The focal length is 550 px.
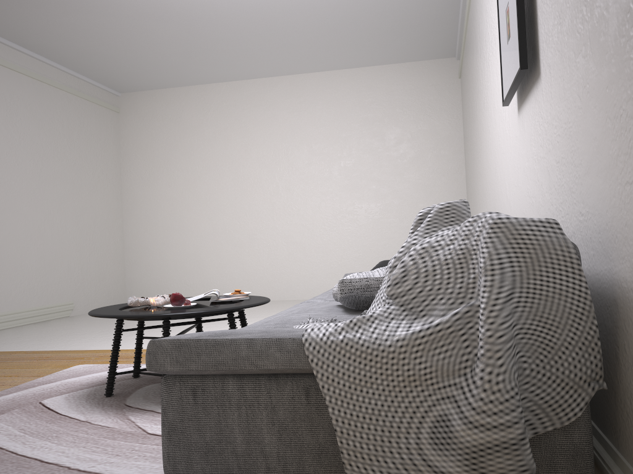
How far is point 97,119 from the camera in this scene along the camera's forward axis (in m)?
7.76

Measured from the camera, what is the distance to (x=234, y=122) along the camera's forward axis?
7.97m

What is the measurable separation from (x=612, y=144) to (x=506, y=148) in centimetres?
188

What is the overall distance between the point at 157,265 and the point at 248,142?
228 cm

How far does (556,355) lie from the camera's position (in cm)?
125

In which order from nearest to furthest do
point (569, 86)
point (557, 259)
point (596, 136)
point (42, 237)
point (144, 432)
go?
point (557, 259) → point (596, 136) → point (569, 86) → point (144, 432) → point (42, 237)

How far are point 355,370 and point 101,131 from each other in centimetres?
764

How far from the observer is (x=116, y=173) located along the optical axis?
26.8 feet

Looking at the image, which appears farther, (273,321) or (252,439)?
(273,321)

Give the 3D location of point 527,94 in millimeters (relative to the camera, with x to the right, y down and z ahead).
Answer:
(803, -607, 2324)

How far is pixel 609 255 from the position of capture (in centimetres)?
132

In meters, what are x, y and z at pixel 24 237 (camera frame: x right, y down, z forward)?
(-3.60, 0.00, 6.28)

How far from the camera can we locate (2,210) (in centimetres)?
599

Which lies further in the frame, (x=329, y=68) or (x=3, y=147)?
(x=329, y=68)

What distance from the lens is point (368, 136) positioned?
7617mm

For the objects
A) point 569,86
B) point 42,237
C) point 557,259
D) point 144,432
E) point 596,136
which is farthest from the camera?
point 42,237

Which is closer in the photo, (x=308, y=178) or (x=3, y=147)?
(x=3, y=147)

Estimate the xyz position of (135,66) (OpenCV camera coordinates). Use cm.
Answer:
(-267, -224, 718)

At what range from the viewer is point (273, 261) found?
25.7ft

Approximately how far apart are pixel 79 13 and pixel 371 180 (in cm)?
399

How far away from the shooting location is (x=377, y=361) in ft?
4.20

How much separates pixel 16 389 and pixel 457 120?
6041 millimetres

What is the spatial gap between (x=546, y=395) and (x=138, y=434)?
5.27 ft
